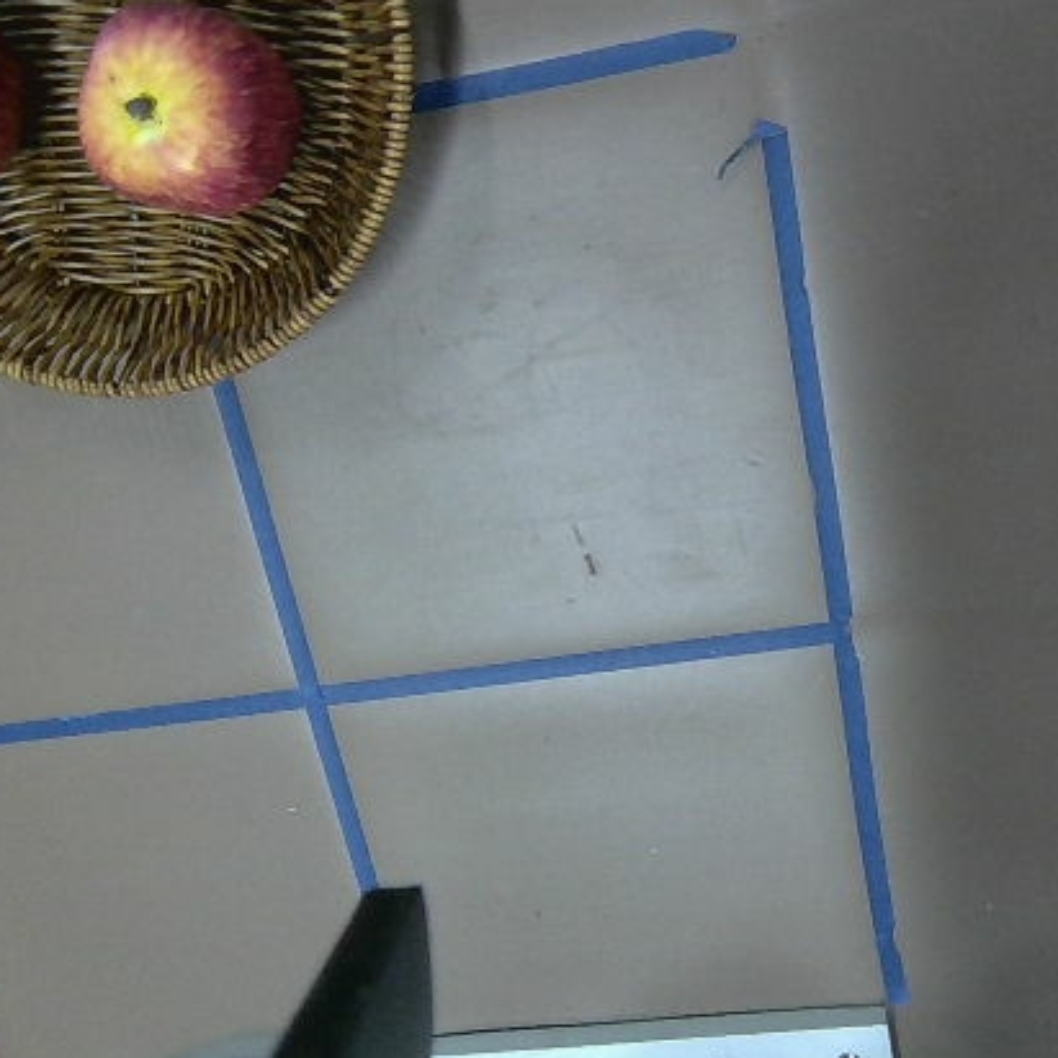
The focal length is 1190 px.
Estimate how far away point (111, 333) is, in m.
0.47
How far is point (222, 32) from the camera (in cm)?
39.7
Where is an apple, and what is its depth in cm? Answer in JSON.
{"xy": [191, 111], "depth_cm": 39.2}
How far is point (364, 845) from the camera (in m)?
0.56
